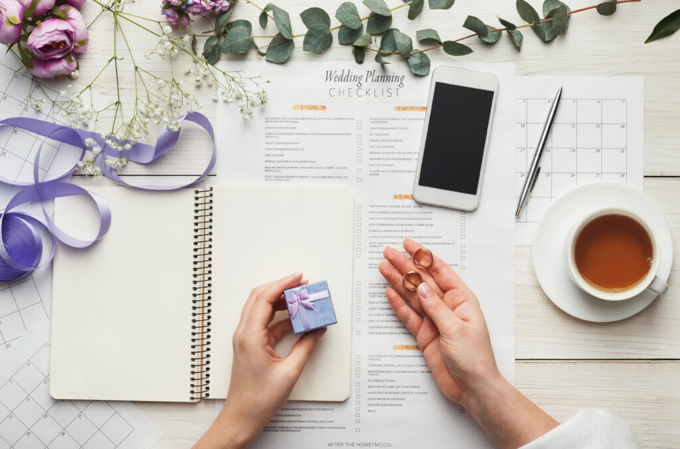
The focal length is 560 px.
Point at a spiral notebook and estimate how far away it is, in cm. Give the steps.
Position in the image: (191, 287)
Edges: (52, 327), (352, 247)
Span in the image = √((352 - 52)² + (327 - 247)²) = 310 px
Physical span ≈ 30.3 cm
Depth = focal length × physical span / span in the image = 560 × 30.3 / 310 = 54.7 cm
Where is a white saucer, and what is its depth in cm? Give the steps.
Position in the image: (557, 259)
Edges: (565, 311), (622, 186)
Span in the image = √((622 - 565)² + (311 - 186)²) = 137 px
Physical span ≈ 13.2 cm
Depth = focal length × physical span / span in the image = 560 × 13.2 / 137 = 54.0 cm
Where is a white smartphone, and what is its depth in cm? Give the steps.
Position in the image: (455, 138)
Edges: (445, 206), (468, 70)
Span in the image = √((468 - 445)² + (206 - 70)²) = 138 px
Physical span ≈ 13.4 cm
Depth = focal length × physical span / span in the image = 560 × 13.4 / 138 = 54.4 cm
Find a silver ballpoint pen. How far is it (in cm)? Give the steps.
Position in the image: (538, 156)
Edges: (517, 216), (561, 86)
Span in the image = √((561 - 517)² + (216 - 86)²) = 137 px
Physical span ≈ 13.2 cm
Depth = focal length × physical span / span in the image = 560 × 13.2 / 137 = 54.0 cm
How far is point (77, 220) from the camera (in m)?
0.550
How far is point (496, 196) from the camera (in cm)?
54.8
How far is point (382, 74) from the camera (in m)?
0.549
